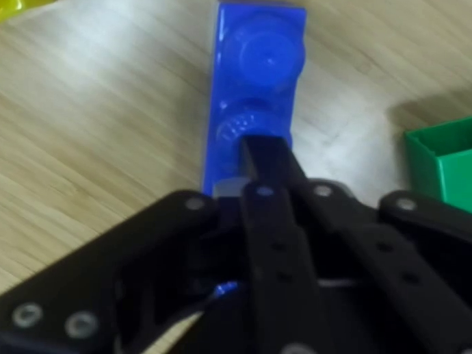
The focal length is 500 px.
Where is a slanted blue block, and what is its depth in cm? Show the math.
Pixel: (260, 27)
Opposite edges: (211, 96), (293, 103)
Size in the image = √((293 − 211)² + (103 − 96)²) = 82 px
Real size ≈ 2.9 cm
Depth = focal length × real size ÷ size in the image = 500 × 2.9 ÷ 82 = 17.7 cm
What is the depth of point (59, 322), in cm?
8.4
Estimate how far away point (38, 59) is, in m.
0.23
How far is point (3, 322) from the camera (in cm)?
8.2
